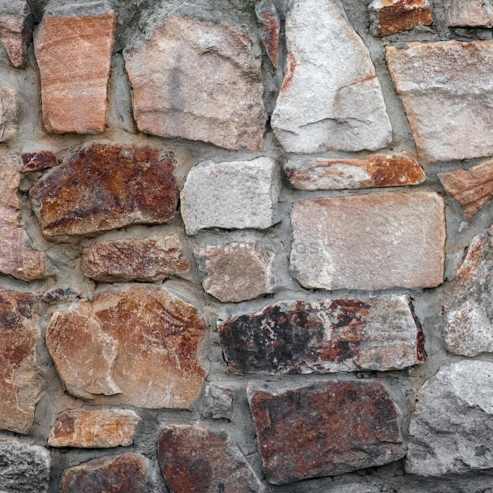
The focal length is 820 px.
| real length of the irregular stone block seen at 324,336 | 0.35 metres |
